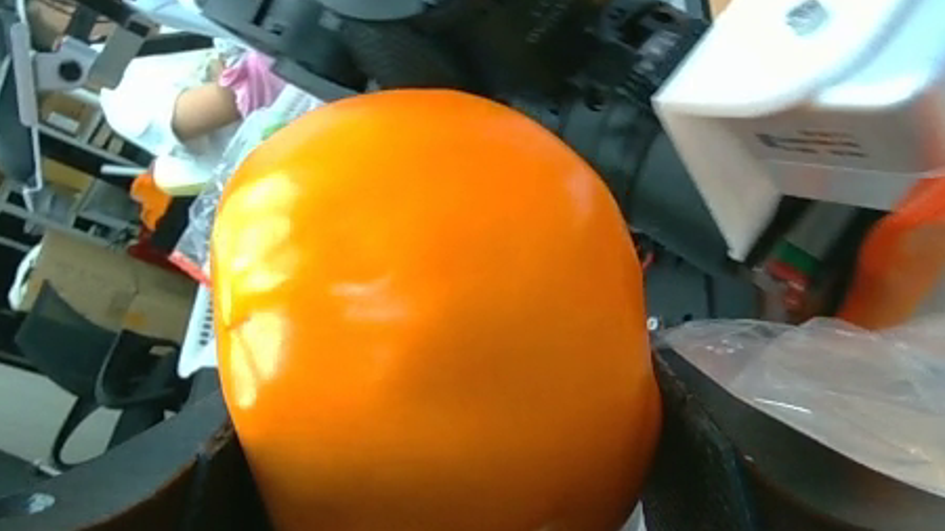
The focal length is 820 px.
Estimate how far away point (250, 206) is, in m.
0.093
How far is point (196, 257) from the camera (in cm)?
99.8
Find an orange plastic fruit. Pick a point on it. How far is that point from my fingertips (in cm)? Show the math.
Where the fingertips would meet: pixel (476, 353), depth ≈ 14.9 cm
Orange plastic fruit: pixel (433, 341), depth ≈ 8.9 cm
Forward = object depth - fingertip depth = 8.9 - 14.9 = -6.0 cm
Right of the fingertips ≈ -0.4 cm
Down from the fingertips ≈ -1.0 cm
Total distance = sqrt(forward^2 + right^2 + down^2) = sqrt((-6.0)^2 + (-0.4)^2 + (-1.0)^2) = 6.1 cm
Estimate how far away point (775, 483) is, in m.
0.078
